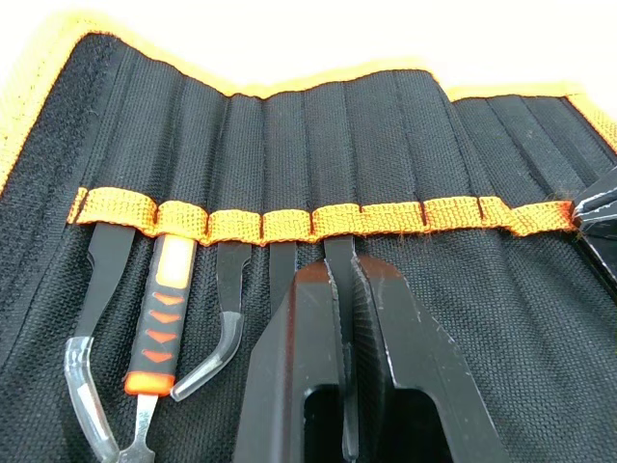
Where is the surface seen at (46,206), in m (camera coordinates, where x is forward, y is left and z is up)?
(0.097, 0.068, 0.006)

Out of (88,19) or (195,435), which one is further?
(88,19)

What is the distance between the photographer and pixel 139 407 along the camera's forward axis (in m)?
0.080

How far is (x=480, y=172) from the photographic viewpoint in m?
0.119

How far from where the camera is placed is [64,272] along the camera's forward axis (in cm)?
9.0

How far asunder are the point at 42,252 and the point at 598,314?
142 mm

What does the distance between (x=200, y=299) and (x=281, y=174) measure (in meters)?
0.047

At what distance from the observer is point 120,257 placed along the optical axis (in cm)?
9.5

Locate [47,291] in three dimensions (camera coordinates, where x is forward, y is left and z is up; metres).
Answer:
(0.087, 0.060, -0.014)

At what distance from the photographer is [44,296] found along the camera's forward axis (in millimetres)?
86

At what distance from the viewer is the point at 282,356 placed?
0.203 feet

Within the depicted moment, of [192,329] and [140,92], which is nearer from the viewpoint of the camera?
[192,329]

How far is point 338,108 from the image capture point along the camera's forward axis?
5.26 inches

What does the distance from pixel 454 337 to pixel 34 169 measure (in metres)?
0.116

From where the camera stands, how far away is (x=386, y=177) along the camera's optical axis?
115 millimetres

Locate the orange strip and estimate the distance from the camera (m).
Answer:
[236, 227], 0.108 m

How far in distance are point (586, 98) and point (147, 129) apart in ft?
0.523

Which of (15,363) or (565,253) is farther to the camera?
(565,253)
